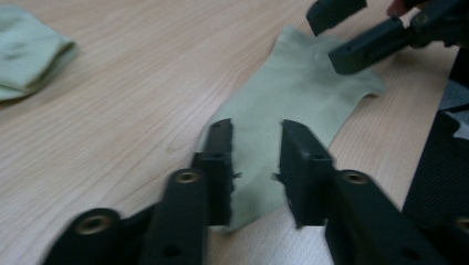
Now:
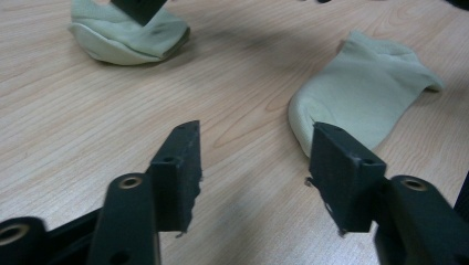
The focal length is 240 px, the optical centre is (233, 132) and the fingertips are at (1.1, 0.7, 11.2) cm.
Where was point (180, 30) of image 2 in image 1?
[51, 50]
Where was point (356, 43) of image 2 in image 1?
[289, 43]
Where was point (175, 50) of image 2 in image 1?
[51, 75]
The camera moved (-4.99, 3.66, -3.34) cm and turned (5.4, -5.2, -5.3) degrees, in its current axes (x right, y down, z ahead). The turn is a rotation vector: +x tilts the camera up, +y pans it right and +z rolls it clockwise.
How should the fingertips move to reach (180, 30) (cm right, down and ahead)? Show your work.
Match in image 1: (51, 50)
Lens distortion: small
Corrected for the turn = (51, 50) rotated by (-5.4, 5.2, 5.3) degrees = (94, 65)
Shift in x = 94 - 180 = -86 px
Pixels from centre = 94 - 233 = -139 px
Depth = (focal length × move right - pixels from centre × move ahead) / shift = (240 × (-4.99) - (-139) × (-3.34)) / (-86) = (-1197.6 - 464.26) / (-86) = -1661.86 / (-86) = 19.3 cm
Right of the camera = (x - centre x) × depth / focal length = (180 - 233) × 19.3 / 240 = -4.3 cm
Down from the camera = (y - centre y) × depth / focal length = (30 - 132) × 19.3 / 240 = -8.2 cm
Offset = (right, down, depth) - fingertips = (-4.3, -8.2, 19.3) - (1.1, 0.7, 11.2) = (-5.4, -8.9, 8.1) cm
Would closing now pinch that exact spot? no
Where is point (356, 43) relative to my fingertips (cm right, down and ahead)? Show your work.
Match in image 1: (289, 43)
Lens distortion: small
Corrected for the turn = (289, 43) rotated by (-5.4, 5.2, 5.3) degrees = (318, 72)
Shift in x = 318 - 356 = -38 px
Pixels from centre = 318 - 233 = 85 px
Depth = (focal length × move right - pixels from centre × move ahead) / shift = (240 × (-4.99) - 85 × (-3.34)) / (-38) = (-1197.6 - (-283.9)) / (-38) = -913.7 / (-38) = 24.0 cm
Right of the camera ≈ 12.4 cm
Down from the camera ≈ -9.0 cm
Offset = (right, down, depth) - fingertips = (12.4, -9.0, 24.0) - (1.1, 0.7, 11.2) = (11.3, -9.7, 12.8) cm
Would closing now pinch that exact spot? no
